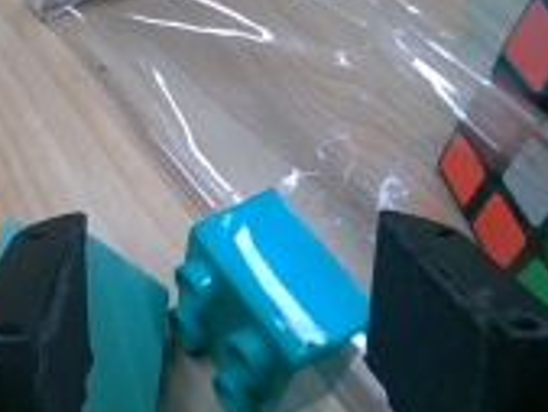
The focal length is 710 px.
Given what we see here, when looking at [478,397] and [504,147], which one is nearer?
[478,397]

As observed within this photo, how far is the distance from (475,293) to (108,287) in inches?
2.64

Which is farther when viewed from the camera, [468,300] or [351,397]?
[351,397]

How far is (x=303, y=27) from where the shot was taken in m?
0.21

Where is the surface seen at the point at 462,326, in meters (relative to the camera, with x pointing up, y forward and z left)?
(-0.013, 0.077, -0.019)

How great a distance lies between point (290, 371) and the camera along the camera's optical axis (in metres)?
0.12

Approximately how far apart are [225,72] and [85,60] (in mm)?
38

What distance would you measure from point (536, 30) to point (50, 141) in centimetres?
11.0

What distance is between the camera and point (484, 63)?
217 mm

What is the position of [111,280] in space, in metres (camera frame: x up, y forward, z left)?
(-0.013, 0.124, 0.029)

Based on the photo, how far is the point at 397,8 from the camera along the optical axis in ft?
0.74

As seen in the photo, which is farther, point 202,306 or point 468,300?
point 202,306

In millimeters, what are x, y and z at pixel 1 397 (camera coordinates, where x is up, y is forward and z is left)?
(-19, 66, 27)

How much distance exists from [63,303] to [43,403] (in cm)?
1.3

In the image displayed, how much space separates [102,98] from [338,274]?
0.09 meters

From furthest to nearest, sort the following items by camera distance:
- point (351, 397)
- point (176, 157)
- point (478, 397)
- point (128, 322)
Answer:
point (176, 157) > point (351, 397) > point (128, 322) > point (478, 397)

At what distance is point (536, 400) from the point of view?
0.07 m

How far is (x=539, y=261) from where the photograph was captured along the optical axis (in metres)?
0.15

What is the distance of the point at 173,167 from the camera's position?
17.2cm

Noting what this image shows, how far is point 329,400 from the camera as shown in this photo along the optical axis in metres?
0.14

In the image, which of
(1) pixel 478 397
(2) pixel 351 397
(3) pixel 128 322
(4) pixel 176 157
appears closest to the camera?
(1) pixel 478 397

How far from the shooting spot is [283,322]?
0.385 ft
